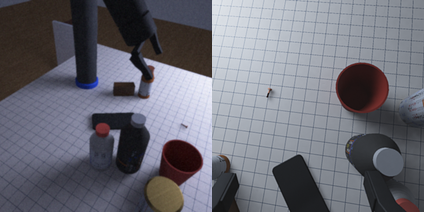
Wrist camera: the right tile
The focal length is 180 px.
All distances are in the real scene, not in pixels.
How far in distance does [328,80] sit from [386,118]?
0.476 ft

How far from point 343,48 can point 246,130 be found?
0.283 m

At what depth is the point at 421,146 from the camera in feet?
1.173

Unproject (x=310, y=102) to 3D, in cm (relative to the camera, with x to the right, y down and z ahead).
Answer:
(-1.7, -0.8, 38.4)

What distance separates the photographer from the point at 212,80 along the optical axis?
404 millimetres

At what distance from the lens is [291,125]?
0.377 metres

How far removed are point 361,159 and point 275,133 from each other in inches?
8.09

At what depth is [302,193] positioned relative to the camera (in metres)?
0.345

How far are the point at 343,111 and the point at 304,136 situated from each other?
98mm

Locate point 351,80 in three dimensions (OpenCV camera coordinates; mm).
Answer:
(67, -51, 358)

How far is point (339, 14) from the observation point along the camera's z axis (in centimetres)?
41.7

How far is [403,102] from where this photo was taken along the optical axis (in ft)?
1.150

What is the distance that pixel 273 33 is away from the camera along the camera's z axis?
1.368 feet

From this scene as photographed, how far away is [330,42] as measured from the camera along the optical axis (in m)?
0.406

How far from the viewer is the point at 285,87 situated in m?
0.392

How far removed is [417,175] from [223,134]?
40.8 cm

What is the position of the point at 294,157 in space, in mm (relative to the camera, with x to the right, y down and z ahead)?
(-49, 104, 357)
